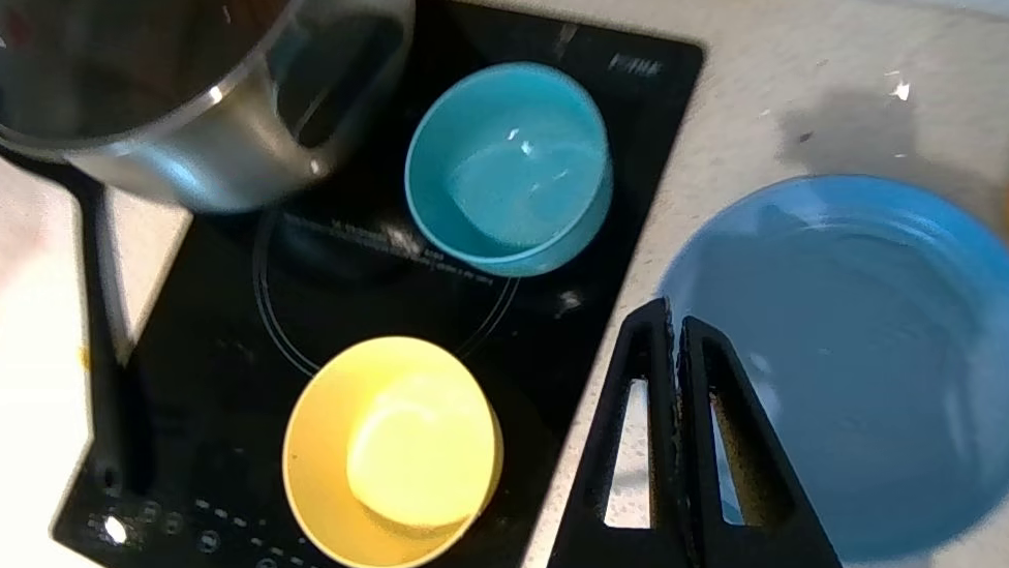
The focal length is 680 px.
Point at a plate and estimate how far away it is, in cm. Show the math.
Pixel: (865, 294)
Edges: (772, 186), (996, 505)
Apparent span = √((996 - 772)² + (505 - 186)²) = 390 px
Real span ≈ 19.3 cm
Depth = focal length · real span / apparent span = 680 · 19.3 / 390 = 33.7 cm
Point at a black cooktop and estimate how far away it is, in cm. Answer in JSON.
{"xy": [309, 276], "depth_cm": 42.2}
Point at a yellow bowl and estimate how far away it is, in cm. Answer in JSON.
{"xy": [392, 437], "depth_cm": 38.7}
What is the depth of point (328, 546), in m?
0.333
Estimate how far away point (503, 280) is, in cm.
40.0
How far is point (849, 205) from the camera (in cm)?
36.0
